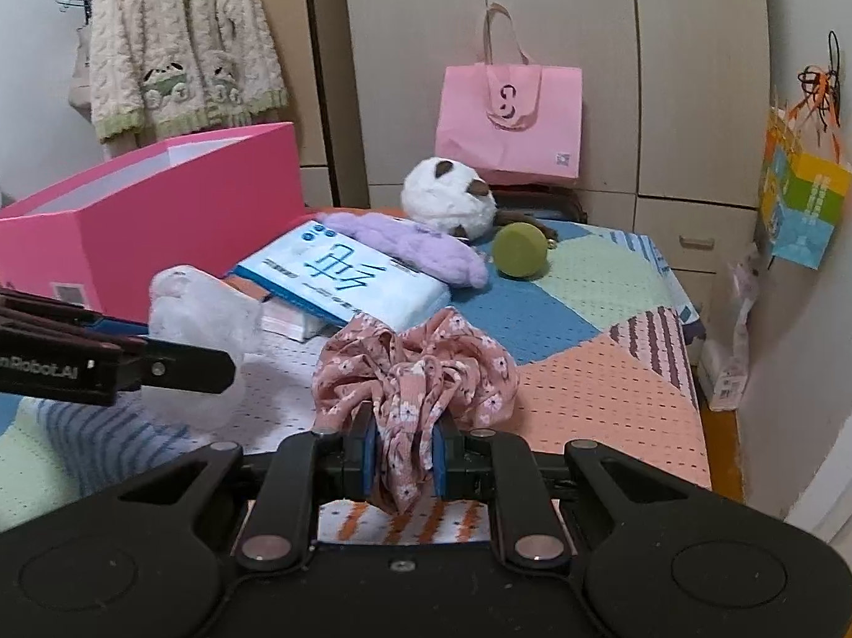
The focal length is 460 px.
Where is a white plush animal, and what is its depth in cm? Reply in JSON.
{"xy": [445, 194], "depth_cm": 37.7}
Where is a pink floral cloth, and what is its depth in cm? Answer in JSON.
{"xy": [439, 366], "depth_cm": 14.4}
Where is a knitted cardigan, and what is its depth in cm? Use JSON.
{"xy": [183, 55], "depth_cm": 93.1}
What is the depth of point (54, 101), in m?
1.14
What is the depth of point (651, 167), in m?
0.95
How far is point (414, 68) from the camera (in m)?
1.03
